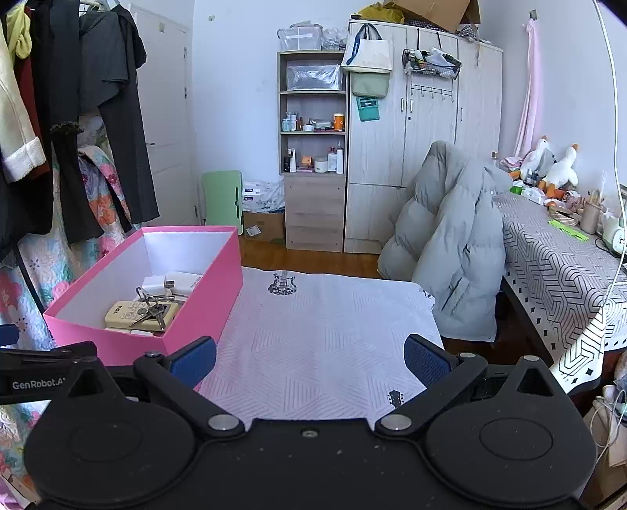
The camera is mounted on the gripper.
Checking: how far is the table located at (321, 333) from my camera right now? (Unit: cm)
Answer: 41.9 cm.
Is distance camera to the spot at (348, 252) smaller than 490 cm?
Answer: Yes.
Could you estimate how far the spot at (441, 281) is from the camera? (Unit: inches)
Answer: 32.3 in.
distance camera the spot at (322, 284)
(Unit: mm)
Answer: 534 mm.
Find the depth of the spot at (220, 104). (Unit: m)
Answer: 2.058 m.
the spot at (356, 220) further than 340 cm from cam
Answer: No.
